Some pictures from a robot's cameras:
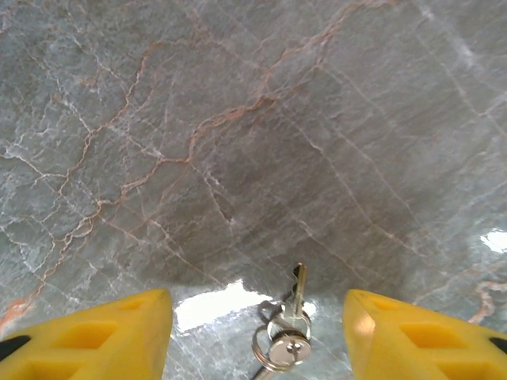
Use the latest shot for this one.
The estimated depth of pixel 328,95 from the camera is 9 cm.
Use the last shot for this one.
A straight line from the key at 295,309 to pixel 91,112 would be 9 cm long.
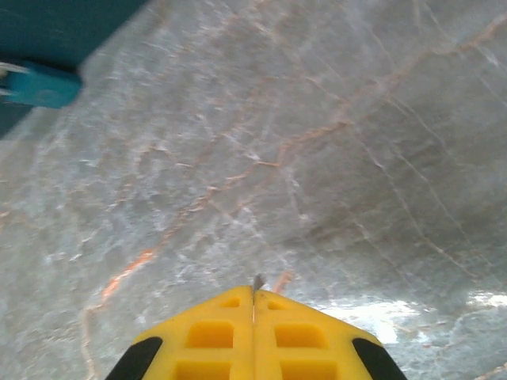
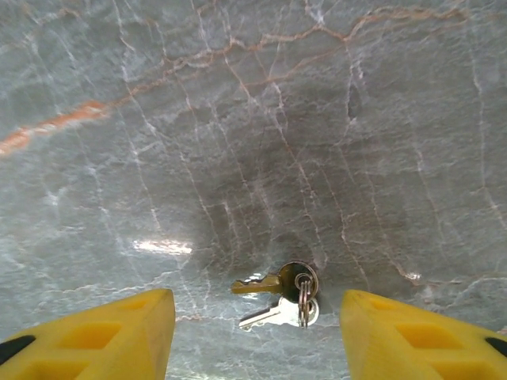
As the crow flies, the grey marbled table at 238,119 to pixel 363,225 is 5 cm.
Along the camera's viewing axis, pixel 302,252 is 10 cm out.
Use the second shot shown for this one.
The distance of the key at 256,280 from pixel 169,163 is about 7 cm.
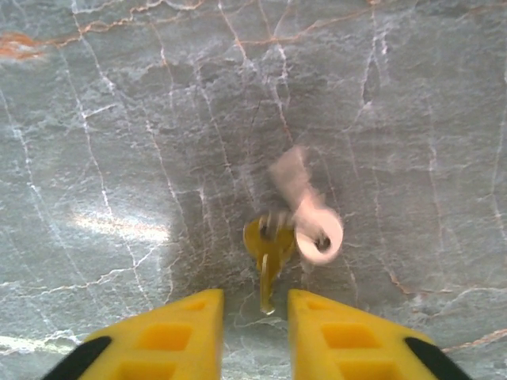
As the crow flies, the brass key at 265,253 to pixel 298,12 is 6 cm.
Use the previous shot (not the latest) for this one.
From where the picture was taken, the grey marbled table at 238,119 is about 10 cm away.
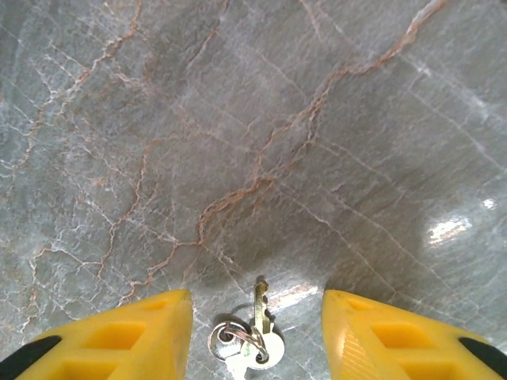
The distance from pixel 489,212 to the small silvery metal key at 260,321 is 7 cm.
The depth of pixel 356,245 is 9 cm.
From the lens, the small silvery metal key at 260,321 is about 10 cm away.
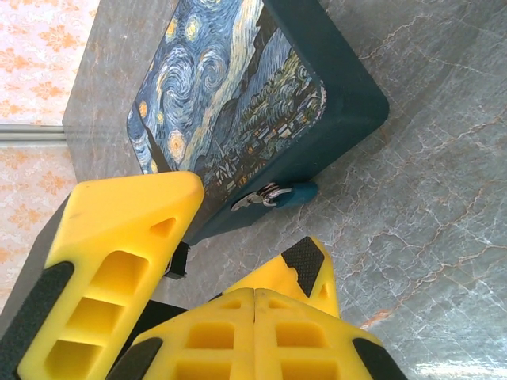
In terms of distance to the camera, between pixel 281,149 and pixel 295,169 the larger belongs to pixel 295,169.
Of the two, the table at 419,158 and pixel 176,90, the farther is pixel 176,90.
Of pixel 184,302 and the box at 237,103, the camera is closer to the box at 237,103.
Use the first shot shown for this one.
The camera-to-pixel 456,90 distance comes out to 8 cm.
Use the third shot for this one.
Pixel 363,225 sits 10 cm from the camera.
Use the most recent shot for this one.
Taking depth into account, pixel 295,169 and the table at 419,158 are 7 cm apart.
